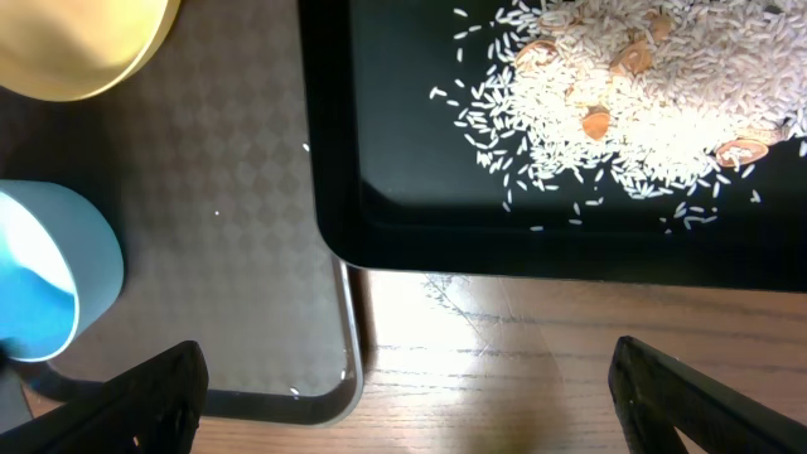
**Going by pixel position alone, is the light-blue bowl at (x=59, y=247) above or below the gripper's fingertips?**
The light-blue bowl at (x=59, y=247) appears above the gripper's fingertips in the picture.

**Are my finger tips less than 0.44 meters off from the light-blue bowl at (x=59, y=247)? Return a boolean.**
true

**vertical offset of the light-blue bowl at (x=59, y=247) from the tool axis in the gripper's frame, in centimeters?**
Shift 3.6 centimeters down.

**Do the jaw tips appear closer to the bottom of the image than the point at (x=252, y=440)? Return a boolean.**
False.

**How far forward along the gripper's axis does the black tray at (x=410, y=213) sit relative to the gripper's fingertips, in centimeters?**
13.9 centimeters in the pointing direction.

